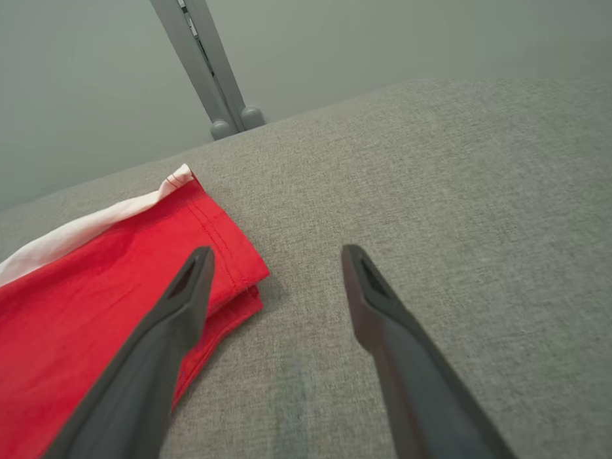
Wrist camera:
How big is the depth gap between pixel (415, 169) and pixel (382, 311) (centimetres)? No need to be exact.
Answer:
12 cm
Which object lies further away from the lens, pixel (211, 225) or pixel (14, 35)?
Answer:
pixel (14, 35)
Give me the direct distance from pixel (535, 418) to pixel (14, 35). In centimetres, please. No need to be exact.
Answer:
62 cm
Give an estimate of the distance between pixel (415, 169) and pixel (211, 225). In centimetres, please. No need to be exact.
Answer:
13 cm
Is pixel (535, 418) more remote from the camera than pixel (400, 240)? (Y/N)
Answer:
N
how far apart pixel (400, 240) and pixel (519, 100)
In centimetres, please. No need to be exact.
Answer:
14 cm
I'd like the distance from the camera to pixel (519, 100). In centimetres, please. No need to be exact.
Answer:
22 cm
